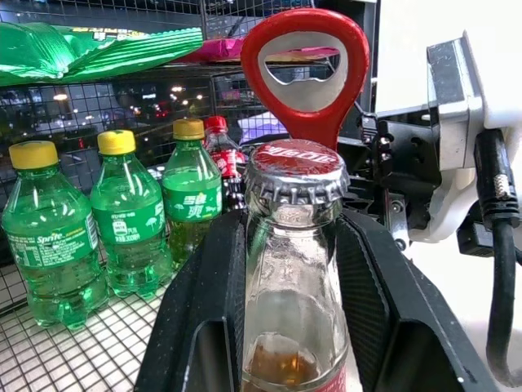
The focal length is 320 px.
I want to know how far the red crown cap at pixel (297, 164) is from the camera. 94 mm.
How far apart, point to point, are the red bottle opener at pixel (314, 127) and the red crown cap at pixel (297, 164)? 33 mm.
Compute the depth of the red bottle opener at pixel (314, 127) in camera coordinates. 121 mm.
